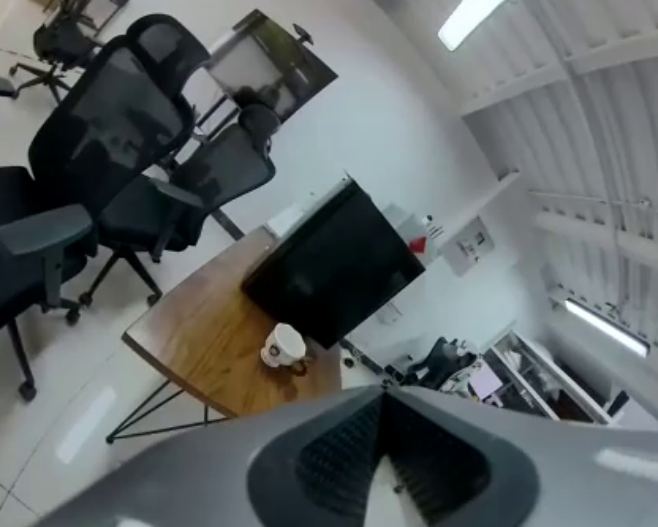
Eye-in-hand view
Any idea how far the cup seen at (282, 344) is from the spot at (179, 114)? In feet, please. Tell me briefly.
The distance is about 2.3 feet.
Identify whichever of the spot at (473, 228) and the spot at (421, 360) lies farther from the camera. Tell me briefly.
The spot at (421, 360) sits farther back.
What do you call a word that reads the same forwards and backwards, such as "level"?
It is called a palindrome.
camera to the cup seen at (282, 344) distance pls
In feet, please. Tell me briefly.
Estimated at 1.9 feet.
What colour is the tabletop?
Brown
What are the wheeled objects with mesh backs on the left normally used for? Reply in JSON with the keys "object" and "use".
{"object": "office chair", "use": "sitting at a desk or table"}
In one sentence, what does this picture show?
It shows a tilted view of a white-walled office or workshop with black mesh chairs, a wooden table holding a black screen and a white mug, and part of a gripper along the bottom edge.
